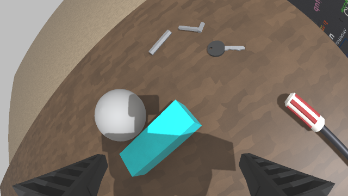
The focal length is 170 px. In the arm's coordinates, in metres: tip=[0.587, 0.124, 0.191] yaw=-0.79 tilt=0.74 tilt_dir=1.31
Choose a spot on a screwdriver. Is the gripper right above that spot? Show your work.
Screwdriver: pixel (313, 120)
Spot straight below the gripper: (207, 156)
Offset right in the picture ≈ 0.118 m
Offset up in the picture ≈ 0.024 m
Picture right, in the arm's axes = (cos(yaw), sin(yaw)) = (cos(-0.79), sin(-0.79)) = (0.704, -0.710)
Picture up, in the arm's axes = (-sin(yaw), cos(yaw)) = (0.710, 0.704)
Move = offset right × picture right + offset up × picture up = 0.118 × (0.704, -0.710) + 0.024 × (0.710, 0.704) = (0.100, -0.067) m
New position = tip + move = (0.587, 0.124) + (0.100, -0.067) = (0.687, 0.057) m
Distance to move = √(0.100² + (-0.067)²) = 0.120 m
Lined up (within 0.02 m)? 0.120 ≥ 0.02, so no
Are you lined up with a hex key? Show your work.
Hex key: pixel (193, 28)
Spot straight below the gripper: (207, 156)
Offset right in the picture ≈ -0.007 m
Offset up in the picture ≈ 0.173 m
Picture right, in the arm's axes = (cos(yaw), sin(yaw)) = (cos(-0.79), sin(-0.79)) = (0.704, -0.710)
Picture up, in the arm's axes = (-sin(yaw), cos(yaw)) = (0.710, 0.704)
Move = offset right × picture right + offset up × picture up = -0.007 × (0.704, -0.710) + 0.173 × (0.710, 0.704) = (0.118, 0.127) m
New position = tip + move = (0.587, 0.124) + (0.118, 0.127) = (0.705, 0.251) m
Distance to move = √(0.118² + 0.127²) = 0.173 m
Lined up (within 0.02 m)? 0.173 ≥ 0.02, so no
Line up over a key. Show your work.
Key: pixel (221, 48)
Spot straight below the gripper: (207, 156)
Offset right in the picture ≈ 0.028 m
Offset up in the picture ≈ 0.131 m
Picture right, in the arm's axes = (cos(yaw), sin(yaw)) = (cos(-0.79), sin(-0.79)) = (0.704, -0.710)
Picture up, in the arm's axes = (-sin(yaw), cos(yaw)) = (0.710, 0.704)
Move = offset right × picture right + offset up × picture up = 0.028 × (0.704, -0.710) + 0.131 × (0.710, 0.704) = (0.113, 0.072) m
New position = tip + move = (0.587, 0.124) + (0.113, 0.072) = (0.700, 0.196) m
Distance to move = √(0.113² + 0.072²) = 0.134 m
Already lined up (within 0.02 m)? 0.134 ≥ 0.02, so no
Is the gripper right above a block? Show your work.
Block: pixel (159, 138)
Spot straight below the gripper: (207, 156)
Offset right in the picture ≈ -0.047 m
Offset up in the picture ≈ 0.021 m
Picture right, in the arm's axes = (cos(yaw), sin(yaw)) = (cos(-0.79), sin(-0.79)) = (0.704, -0.710)
Picture up, in the arm's axes = (-sin(yaw), cos(yaw)) = (0.710, 0.704)
Move = offset right × picture right + offset up × picture up = -0.047 × (0.704, -0.710) + 0.021 × (0.710, 0.704) = (-0.018, 0.048) m
New position = tip + move = (0.587, 0.124) + (-0.018, 0.048) = (0.569, 0.172) m
Distance to move = √((-0.018)² + 0.048²) = 0.051 m
Lined up (within 0.02 m)? 0.051 ≥ 0.02, so no
